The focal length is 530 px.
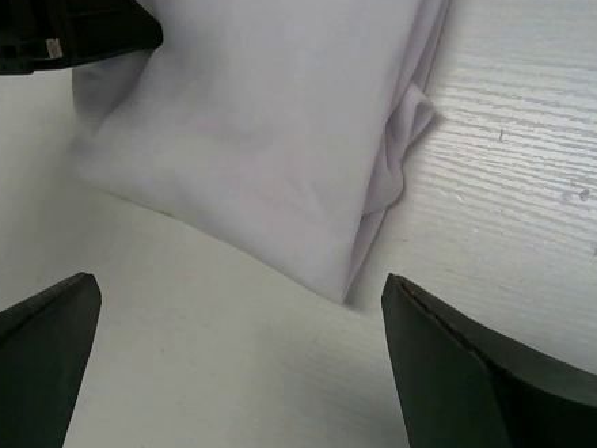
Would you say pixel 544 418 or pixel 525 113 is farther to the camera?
pixel 525 113

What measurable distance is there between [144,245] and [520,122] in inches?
8.62

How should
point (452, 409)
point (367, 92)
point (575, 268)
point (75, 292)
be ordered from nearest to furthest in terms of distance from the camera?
point (452, 409) < point (75, 292) < point (575, 268) < point (367, 92)

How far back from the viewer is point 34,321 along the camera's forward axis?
105 mm

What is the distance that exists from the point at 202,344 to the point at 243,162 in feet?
0.347

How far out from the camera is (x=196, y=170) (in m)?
0.294

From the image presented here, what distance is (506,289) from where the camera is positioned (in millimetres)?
229

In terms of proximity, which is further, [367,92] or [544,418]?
[367,92]

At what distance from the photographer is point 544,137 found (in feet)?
0.742

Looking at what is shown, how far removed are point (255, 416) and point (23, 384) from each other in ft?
0.644

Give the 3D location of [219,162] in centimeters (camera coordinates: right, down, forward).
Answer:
(-4.3, -3.3, 28.7)

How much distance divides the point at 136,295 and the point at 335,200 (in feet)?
0.496

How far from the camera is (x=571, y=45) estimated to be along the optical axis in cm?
22.4

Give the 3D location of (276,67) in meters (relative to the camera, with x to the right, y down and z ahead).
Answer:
(-0.011, -0.078, 0.265)

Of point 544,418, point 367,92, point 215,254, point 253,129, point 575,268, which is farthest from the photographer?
point 215,254

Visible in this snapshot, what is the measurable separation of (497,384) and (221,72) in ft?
0.776

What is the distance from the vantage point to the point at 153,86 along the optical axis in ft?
1.022

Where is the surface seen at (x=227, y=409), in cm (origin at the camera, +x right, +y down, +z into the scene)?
(-3.9, 10.2, 28.9)

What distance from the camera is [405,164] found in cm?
25.3

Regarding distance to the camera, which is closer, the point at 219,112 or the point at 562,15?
the point at 562,15

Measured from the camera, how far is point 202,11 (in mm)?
292

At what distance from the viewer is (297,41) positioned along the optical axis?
259mm

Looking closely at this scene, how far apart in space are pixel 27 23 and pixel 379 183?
0.584 feet
